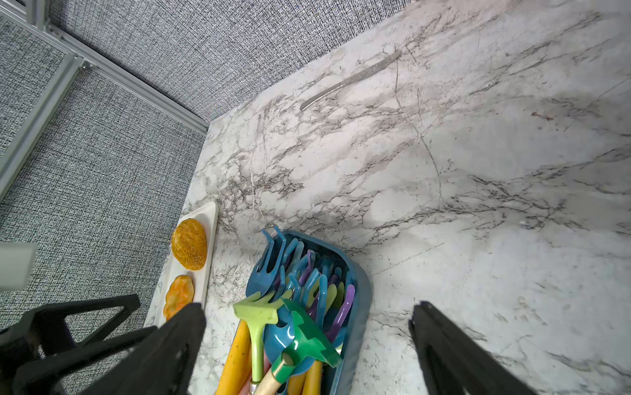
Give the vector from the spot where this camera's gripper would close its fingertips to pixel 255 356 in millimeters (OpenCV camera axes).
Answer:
(-56, 116, 144)

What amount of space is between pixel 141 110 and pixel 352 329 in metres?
0.956

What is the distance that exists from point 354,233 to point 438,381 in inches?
9.91

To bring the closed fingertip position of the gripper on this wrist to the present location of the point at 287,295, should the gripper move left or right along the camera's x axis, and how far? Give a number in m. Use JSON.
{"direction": "left", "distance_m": 0.024}

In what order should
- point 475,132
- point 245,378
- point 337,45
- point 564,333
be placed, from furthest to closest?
point 337,45, point 475,132, point 245,378, point 564,333

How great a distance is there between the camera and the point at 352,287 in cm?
22.4

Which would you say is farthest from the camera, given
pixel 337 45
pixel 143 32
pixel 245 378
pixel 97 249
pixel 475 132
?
pixel 97 249

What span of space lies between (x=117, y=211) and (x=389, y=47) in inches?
34.85

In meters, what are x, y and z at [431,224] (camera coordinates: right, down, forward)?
(0.152, 0.038, 0.269)

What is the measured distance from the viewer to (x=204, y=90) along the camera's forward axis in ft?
2.566

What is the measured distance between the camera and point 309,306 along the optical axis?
10.09 inches

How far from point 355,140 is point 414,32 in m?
0.202

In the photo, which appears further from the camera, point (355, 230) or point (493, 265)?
point (355, 230)

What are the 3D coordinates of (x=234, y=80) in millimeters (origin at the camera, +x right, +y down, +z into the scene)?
(-235, -332, 711)

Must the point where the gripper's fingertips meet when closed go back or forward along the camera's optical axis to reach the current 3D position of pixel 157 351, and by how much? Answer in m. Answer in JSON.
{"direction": "back", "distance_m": 0.028}

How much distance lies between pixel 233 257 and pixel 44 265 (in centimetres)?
54.4

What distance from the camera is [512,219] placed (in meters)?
0.225

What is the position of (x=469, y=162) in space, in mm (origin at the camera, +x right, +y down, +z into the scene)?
(196, -33, 266)

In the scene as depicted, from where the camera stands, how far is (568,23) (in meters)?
0.250

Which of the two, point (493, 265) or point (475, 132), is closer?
point (493, 265)

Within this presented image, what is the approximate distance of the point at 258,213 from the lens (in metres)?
0.495

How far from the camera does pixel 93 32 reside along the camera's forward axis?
25.37 inches

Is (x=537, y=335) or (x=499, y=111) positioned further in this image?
(x=499, y=111)

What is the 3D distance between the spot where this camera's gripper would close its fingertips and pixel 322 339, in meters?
0.144

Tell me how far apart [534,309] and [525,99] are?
207mm

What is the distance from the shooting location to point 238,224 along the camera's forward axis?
0.531 metres

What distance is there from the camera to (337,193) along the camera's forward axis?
375 millimetres
